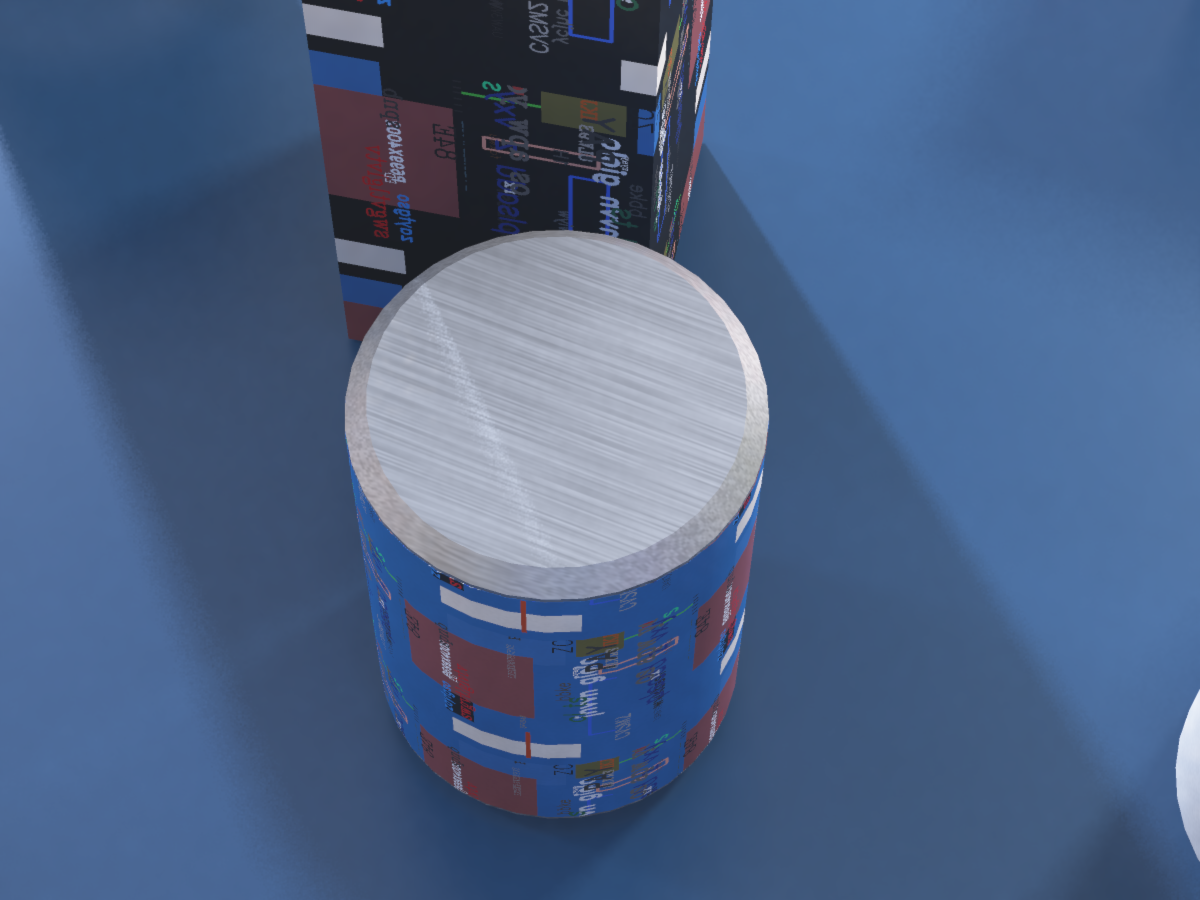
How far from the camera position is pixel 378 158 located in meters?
0.542

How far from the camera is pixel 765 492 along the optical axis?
0.591 meters

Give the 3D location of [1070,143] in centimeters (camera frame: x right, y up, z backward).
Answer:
(10.9, 7.1, -63.6)

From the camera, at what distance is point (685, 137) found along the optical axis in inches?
23.06

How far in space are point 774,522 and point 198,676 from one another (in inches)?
4.96

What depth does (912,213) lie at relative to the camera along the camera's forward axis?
0.626 meters

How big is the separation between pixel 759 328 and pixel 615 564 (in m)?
0.161

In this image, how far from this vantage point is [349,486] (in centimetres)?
59.1

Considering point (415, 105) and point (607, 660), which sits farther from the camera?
point (415, 105)

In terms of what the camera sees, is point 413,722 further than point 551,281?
Yes

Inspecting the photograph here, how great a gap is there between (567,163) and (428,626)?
0.324 ft

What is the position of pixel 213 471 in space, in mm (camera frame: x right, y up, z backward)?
(-83, -5, -593)

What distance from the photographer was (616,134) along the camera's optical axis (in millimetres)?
518

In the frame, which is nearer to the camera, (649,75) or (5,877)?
(649,75)

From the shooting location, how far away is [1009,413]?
60.1cm

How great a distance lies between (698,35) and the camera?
0.570 meters

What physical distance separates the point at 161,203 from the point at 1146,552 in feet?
0.766
